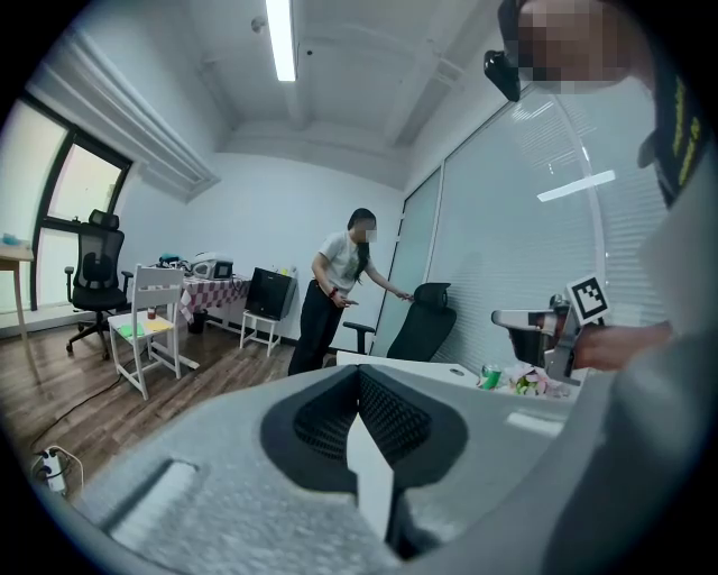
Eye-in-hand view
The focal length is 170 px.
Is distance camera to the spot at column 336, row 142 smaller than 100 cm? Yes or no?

No.

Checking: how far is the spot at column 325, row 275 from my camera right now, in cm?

I'd say 120.8 cm.

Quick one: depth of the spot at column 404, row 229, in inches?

84.3 in from the camera.

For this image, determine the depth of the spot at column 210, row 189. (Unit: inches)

Maybe 73.8 in.

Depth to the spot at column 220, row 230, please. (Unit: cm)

Approximately 193.5 cm.

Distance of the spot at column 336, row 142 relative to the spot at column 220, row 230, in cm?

The distance is about 220.3 cm.

